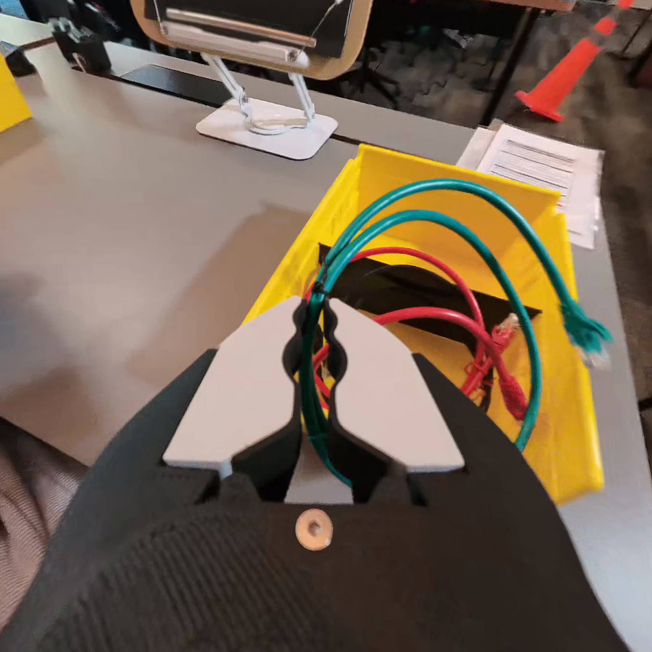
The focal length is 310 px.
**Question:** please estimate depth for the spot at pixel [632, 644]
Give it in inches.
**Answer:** 8.2

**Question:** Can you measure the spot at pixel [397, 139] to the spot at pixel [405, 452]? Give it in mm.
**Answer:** 624

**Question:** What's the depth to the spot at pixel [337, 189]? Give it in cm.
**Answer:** 29.1

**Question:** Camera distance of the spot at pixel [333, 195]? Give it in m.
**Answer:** 0.285

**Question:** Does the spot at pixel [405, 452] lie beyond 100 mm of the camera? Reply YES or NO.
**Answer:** NO

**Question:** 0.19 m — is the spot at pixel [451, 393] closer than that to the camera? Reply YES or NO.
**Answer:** YES

